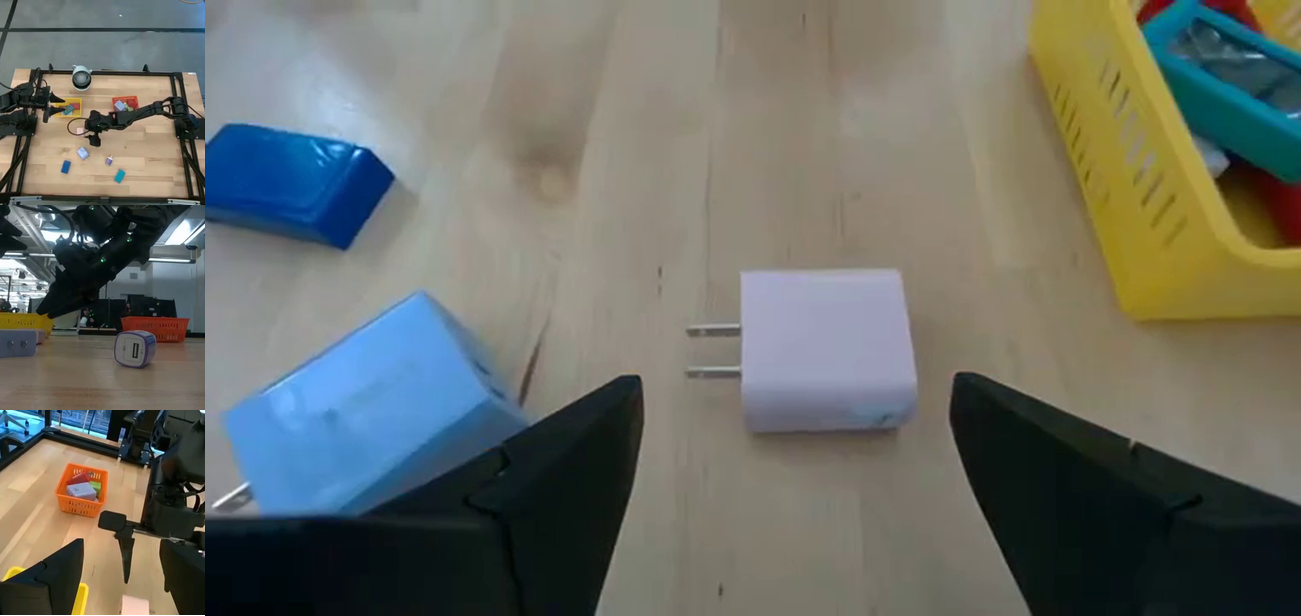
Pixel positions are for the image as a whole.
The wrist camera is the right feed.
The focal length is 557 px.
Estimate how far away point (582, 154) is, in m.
0.20
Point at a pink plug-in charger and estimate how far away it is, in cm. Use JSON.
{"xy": [825, 347], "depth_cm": 13.5}
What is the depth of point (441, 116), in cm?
21.6
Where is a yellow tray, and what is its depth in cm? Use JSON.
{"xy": [1138, 188], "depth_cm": 14.8}
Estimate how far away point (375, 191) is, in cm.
19.7
